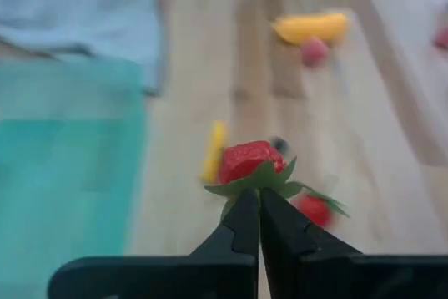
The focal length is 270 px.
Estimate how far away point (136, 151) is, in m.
0.261
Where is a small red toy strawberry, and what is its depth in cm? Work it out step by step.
Pixel: (310, 205)
Endpoints: (301, 197), (329, 221)
Apparent size = √((329 − 301)² + (221 − 197)²) = 37 px
Actual size ≈ 2.8 cm
Depth = focal length × actual size / apparent size = 270 × 2.8 / 37 = 20.4 cm
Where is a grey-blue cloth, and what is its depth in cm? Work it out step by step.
Pixel: (72, 29)
Endpoints: (19, 46), (164, 46)
Apparent size = 164 − 19 = 145 px
Actual size ≈ 17.1 cm
Depth = focal length × actual size / apparent size = 270 × 17.1 / 145 = 31.8 cm
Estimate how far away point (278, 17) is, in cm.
38.5
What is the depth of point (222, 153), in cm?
25.2
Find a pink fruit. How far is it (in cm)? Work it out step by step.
Pixel: (314, 49)
Endpoints: (303, 43), (321, 61)
Apparent size = √((321 − 303)² + (61 − 43)²) = 25 px
Actual size ≈ 3.1 cm
Depth = focal length × actual size / apparent size = 270 × 3.1 / 25 = 33.5 cm
